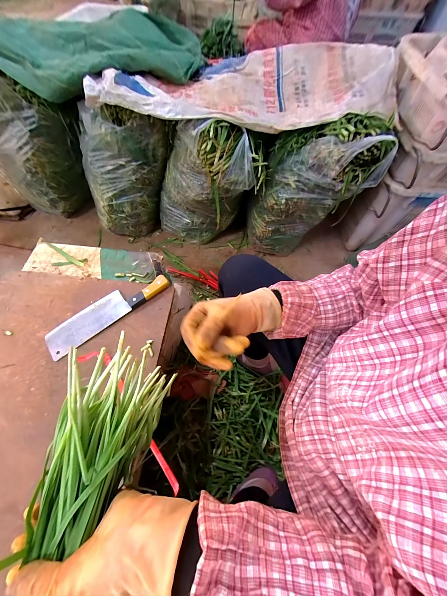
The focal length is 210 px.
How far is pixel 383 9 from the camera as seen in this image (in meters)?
1.461

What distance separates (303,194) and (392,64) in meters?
0.452

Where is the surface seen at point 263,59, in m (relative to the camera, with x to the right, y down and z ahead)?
(0.132, -0.777, 0.693)

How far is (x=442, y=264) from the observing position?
0.634 ft

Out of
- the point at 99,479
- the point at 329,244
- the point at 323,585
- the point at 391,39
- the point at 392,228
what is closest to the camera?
the point at 323,585

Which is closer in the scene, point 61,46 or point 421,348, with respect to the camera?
point 421,348

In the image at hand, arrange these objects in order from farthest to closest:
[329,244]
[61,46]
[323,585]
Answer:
[329,244], [61,46], [323,585]

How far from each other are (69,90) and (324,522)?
1134 mm

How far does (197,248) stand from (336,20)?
131.8cm

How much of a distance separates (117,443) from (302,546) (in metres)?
0.215

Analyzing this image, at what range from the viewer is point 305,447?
30.3cm

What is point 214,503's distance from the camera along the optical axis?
0.221 m

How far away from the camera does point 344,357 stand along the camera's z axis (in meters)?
0.276

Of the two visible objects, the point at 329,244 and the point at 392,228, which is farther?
the point at 329,244

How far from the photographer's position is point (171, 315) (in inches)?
25.95

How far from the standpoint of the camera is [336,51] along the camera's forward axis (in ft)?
2.187

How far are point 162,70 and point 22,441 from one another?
1017 millimetres

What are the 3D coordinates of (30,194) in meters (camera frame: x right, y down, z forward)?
(-0.877, -0.469, 0.966)

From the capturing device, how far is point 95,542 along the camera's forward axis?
0.196 metres

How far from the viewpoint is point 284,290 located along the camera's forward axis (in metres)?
0.333

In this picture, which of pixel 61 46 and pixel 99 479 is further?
pixel 61 46

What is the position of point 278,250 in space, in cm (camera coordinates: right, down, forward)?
(24.2, -20.9, 93.9)

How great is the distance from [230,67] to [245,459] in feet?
4.055
